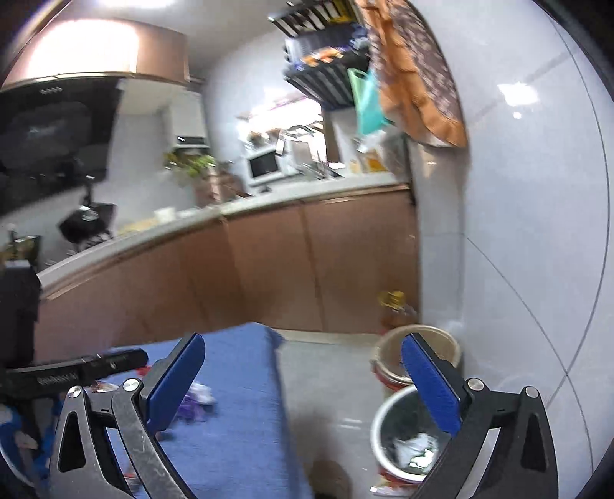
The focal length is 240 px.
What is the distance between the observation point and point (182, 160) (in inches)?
56.41

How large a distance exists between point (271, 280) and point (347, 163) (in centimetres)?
83.7

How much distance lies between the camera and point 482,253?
1.420ft

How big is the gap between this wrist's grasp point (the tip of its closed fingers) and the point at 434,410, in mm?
80

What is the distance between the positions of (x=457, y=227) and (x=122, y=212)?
5.403 ft

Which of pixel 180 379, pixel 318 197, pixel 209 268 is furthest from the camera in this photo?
pixel 209 268

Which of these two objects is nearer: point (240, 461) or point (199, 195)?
point (240, 461)

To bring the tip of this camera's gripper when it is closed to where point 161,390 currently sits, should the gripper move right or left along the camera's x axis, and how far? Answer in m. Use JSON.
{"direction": "left", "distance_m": 0.054}

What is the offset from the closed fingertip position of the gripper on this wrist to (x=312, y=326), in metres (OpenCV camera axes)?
(0.046, 0.270, 1.066)

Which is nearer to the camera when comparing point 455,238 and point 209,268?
point 455,238

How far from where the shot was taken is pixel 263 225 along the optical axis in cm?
108.5

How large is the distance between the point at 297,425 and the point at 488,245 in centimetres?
85.4

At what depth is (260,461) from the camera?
246 mm

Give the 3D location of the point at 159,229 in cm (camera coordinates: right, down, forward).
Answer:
(-57.5, -15.0, 81.2)

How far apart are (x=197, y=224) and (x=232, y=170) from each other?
2.520 feet

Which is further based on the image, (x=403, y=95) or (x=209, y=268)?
(x=209, y=268)

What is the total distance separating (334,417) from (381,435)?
1.404ft

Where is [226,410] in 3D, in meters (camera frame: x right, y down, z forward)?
(-0.138, 0.256, 0.352)

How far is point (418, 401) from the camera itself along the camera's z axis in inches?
18.34

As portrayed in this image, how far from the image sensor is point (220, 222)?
1.15m

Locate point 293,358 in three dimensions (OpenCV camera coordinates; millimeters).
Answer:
(-52, 470, 1158)

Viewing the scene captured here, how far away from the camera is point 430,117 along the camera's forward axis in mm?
441

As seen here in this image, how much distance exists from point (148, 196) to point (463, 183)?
165.1 cm

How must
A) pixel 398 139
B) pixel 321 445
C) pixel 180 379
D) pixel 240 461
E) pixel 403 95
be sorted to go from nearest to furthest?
pixel 180 379, pixel 240 461, pixel 403 95, pixel 398 139, pixel 321 445

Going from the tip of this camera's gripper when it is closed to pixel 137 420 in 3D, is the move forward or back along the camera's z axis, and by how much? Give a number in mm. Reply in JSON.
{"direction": "back", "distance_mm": 82}

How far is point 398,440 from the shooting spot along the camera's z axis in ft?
1.50

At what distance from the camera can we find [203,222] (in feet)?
3.44
